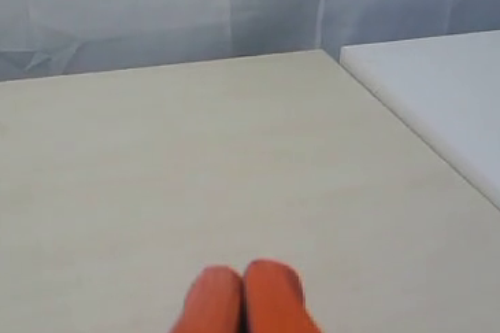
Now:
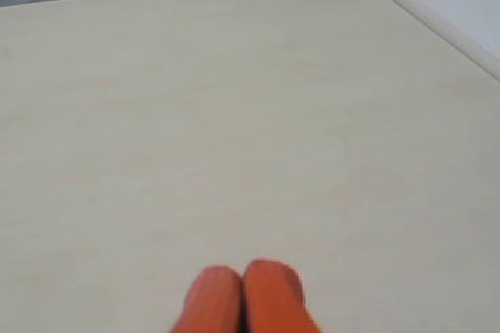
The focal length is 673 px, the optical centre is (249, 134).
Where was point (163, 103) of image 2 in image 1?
[150, 186]
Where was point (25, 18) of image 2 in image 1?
[20, 94]
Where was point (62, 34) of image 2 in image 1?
[55, 112]
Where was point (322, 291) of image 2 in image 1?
out of view
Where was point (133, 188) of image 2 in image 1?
[120, 273]
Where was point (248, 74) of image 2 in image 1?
[230, 159]
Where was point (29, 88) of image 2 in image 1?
[23, 167]
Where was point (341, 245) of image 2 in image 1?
out of view
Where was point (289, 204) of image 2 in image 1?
hidden
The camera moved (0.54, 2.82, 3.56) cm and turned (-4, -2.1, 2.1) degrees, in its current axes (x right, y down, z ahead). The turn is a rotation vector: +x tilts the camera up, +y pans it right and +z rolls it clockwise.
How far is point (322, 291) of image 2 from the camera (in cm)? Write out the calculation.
Match in image 1: out of view, so can't triangulate
Depth by eye ≈ 34.7 cm
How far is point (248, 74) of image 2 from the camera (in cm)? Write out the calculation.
Match in image 1: (230, 159)
Lens distortion: small
Without the rotation = (230, 159) rotated by (4, 2.1, -2.1) degrees = (255, 112)
Disparity in y = 112 − 74 = 38 px
Pixels from centre = 112 − 134 = -22 px
Depth = (focal length × move down − pixels from centre × move ahead) / disparity = (673 × 2.82 − (-22) × 3.56) / 38 = (1897.86 − (-78.32)) / 38 = 1976.18 / 38 = 52.0 cm
